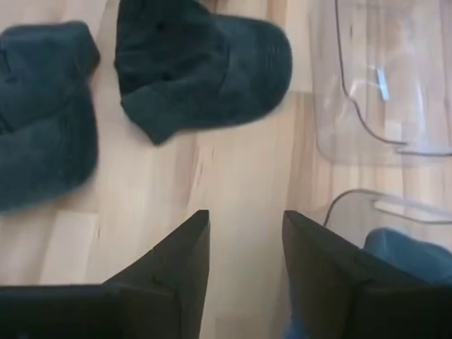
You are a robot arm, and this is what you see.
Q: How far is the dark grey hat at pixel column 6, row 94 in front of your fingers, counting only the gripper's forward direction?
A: 0.188 m.
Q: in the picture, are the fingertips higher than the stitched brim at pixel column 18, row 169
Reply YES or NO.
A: NO.
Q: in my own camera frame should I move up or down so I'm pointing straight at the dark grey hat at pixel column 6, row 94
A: Up.
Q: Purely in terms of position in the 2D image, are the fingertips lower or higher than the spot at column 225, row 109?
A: Lower.
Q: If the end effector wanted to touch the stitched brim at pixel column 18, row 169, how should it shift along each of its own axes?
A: 0.200 m left / 0.042 m down / 0.169 m forward.
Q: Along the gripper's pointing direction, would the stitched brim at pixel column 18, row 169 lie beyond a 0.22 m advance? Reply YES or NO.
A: NO.
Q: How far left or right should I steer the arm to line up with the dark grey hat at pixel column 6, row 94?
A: 0.208 m left.
